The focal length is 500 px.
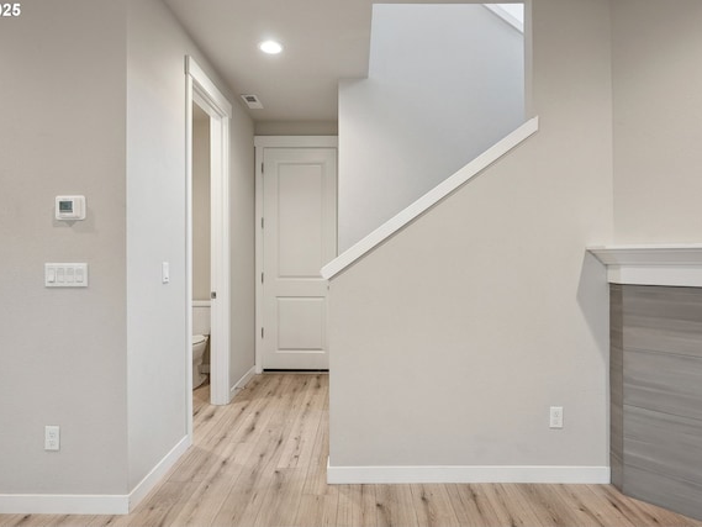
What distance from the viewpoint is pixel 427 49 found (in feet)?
12.2

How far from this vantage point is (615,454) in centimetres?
239

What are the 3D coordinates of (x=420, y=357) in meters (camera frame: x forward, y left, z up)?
(2.46, -0.34, -0.46)

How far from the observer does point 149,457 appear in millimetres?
2426

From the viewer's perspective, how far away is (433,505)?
7.32ft

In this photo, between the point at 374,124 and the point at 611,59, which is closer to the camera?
the point at 611,59

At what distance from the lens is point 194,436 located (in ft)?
10.3

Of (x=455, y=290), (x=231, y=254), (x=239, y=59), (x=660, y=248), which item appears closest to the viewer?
(x=660, y=248)

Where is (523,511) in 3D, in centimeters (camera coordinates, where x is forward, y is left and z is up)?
(217, -75, -108)

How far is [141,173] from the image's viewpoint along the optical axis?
2.32 m

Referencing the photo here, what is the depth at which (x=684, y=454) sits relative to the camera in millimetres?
2116

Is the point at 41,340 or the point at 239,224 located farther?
the point at 239,224

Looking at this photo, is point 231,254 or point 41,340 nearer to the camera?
point 41,340

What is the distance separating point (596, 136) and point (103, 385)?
2574mm

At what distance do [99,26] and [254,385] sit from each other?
3.09 meters

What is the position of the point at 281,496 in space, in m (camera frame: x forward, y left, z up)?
(2.33, 0.32, -1.08)

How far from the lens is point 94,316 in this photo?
217 centimetres

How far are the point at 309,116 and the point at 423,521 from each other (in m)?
3.67

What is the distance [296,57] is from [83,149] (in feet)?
5.39

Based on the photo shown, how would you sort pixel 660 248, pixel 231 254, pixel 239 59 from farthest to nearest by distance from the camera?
pixel 231 254
pixel 239 59
pixel 660 248

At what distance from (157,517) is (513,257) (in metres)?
1.99

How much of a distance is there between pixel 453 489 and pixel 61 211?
217 centimetres

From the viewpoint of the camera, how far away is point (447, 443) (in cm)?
246
